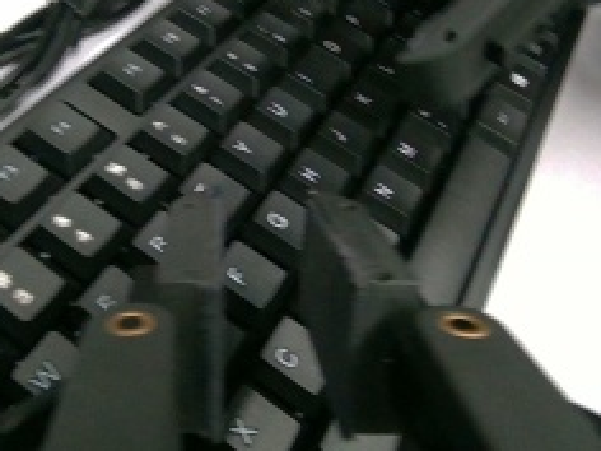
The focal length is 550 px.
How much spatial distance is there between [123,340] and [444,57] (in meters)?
0.095

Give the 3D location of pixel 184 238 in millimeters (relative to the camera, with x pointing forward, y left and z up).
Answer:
(85, 18, -2)

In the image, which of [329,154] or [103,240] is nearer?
[103,240]

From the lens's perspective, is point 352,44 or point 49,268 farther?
point 352,44

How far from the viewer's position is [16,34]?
0.538ft

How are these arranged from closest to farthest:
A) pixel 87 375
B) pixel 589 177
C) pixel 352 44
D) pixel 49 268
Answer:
pixel 87 375 < pixel 49 268 < pixel 352 44 < pixel 589 177

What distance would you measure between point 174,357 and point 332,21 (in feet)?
0.552

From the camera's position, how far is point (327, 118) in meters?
0.167

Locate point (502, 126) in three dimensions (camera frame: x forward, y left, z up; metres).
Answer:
(0.190, -0.065, 0.033)

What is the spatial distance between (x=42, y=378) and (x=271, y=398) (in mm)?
47

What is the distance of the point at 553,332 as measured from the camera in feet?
0.564

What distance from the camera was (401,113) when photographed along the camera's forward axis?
183 mm

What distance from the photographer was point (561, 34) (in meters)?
0.237

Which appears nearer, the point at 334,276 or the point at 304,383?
the point at 334,276

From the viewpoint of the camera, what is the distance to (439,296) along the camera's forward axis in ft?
0.461

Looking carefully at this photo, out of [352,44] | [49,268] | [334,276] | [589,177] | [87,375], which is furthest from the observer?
[589,177]

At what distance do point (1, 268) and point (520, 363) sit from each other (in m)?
0.099

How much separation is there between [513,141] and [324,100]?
0.063m

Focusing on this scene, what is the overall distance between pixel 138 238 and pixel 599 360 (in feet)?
0.439

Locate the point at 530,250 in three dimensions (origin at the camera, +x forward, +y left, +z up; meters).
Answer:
(0.187, -0.071, -0.008)

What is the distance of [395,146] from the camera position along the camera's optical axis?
0.554ft

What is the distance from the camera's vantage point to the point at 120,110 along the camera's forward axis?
0.147 meters

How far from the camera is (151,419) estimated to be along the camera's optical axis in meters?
0.053
